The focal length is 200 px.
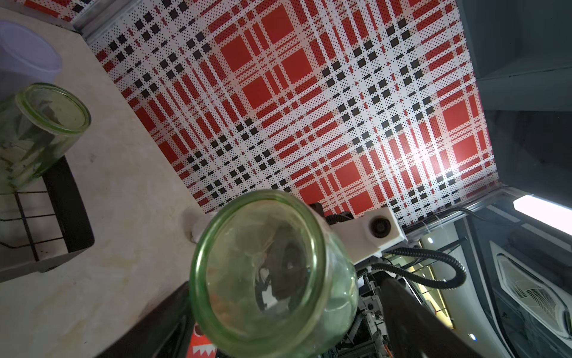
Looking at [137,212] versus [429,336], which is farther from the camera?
[137,212]

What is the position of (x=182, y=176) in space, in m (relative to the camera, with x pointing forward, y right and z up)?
(0.700, -0.372, 0.003)

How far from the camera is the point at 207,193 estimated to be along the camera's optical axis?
71.7 cm

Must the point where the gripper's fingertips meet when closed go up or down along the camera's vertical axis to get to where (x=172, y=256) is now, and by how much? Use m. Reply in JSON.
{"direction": "down", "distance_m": 0.127}

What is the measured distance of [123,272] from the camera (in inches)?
14.56

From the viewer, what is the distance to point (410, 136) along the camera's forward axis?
25.53 inches

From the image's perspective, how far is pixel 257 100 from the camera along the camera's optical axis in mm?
624

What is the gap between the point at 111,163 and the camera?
0.449 m

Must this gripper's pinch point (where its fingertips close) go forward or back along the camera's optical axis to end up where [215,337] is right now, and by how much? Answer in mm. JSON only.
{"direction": "back", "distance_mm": 23}

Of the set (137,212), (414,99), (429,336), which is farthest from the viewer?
(414,99)

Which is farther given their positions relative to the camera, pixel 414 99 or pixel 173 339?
pixel 414 99

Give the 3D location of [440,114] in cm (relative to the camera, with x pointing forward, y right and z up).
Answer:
(62.8, 47.3, 18.5)

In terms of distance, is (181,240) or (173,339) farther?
(181,240)

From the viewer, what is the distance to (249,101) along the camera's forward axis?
0.626 metres

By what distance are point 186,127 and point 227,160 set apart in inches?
6.34

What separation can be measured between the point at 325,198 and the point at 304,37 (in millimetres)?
474

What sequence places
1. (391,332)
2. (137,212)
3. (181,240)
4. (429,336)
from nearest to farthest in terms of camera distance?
1. (429,336)
2. (391,332)
3. (137,212)
4. (181,240)

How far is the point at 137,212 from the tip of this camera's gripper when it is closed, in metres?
0.492

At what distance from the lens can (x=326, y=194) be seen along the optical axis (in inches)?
27.91

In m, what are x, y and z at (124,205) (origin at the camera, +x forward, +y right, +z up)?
(0.430, -0.353, -0.058)

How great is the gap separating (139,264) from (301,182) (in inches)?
18.79

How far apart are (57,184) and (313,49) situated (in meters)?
0.619

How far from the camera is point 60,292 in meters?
0.287

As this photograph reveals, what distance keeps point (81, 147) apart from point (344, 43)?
0.675 m

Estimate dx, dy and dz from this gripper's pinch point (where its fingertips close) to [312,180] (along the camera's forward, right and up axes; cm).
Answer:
(60.0, 8.3, 4.1)

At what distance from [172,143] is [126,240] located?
356 millimetres

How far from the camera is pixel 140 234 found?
432 millimetres
